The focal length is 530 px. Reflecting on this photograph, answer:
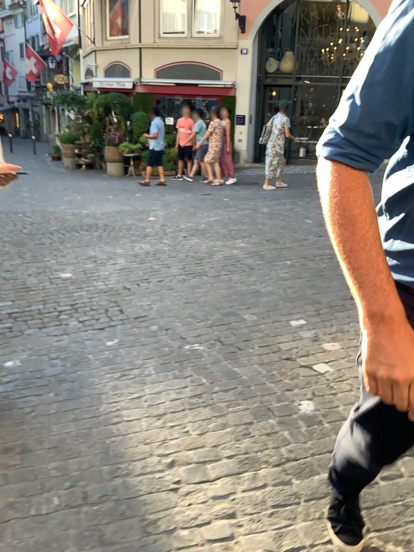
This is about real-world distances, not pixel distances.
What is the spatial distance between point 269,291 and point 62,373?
1909 mm

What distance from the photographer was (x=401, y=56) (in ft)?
2.77

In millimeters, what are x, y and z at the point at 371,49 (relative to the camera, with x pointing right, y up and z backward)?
(269, 370, -871)

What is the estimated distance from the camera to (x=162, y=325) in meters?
3.61

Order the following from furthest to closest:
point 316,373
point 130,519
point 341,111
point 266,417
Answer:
point 316,373 > point 266,417 > point 130,519 > point 341,111

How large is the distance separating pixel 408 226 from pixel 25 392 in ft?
7.46

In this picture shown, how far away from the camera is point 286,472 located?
2.07m

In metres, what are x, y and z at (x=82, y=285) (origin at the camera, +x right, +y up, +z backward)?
(-1.06, -0.09, -4.57)

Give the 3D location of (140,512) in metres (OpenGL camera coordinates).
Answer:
(-0.23, -0.82, -1.87)

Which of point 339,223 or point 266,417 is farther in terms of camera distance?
point 266,417

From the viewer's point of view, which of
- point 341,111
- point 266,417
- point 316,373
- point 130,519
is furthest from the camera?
point 316,373

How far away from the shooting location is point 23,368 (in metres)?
3.02

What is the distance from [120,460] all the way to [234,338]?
54.2 inches

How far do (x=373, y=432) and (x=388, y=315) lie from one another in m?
0.43

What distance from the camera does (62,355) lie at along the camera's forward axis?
3.19 meters

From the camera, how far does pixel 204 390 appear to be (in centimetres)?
272

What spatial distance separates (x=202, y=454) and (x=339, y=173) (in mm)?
1556

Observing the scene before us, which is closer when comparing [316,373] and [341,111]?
[341,111]

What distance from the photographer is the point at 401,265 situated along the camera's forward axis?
1021 millimetres

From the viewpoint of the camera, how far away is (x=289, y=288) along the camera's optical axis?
4.34 meters

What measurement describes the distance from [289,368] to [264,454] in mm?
830

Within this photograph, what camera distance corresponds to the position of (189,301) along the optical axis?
409 cm
